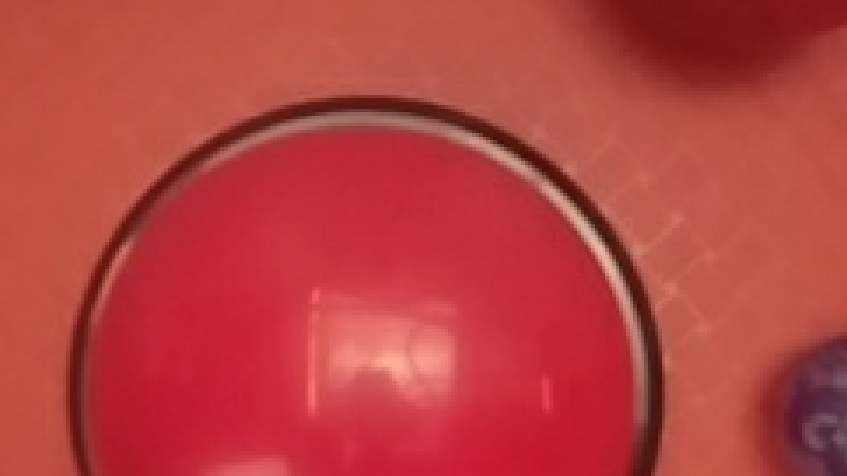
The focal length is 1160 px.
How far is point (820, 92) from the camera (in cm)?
18.8
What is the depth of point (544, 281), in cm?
14.8
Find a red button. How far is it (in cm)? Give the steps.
Location: (369, 369)
Edges: (78, 393), (656, 393)
Apparent span = 656 - 78 = 578 px
True span ~ 7.6 cm
Distance from the camera = focal length * true span / apparent span = 1160 * 7.6 / 578 = 15.3 cm
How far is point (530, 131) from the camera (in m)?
0.18
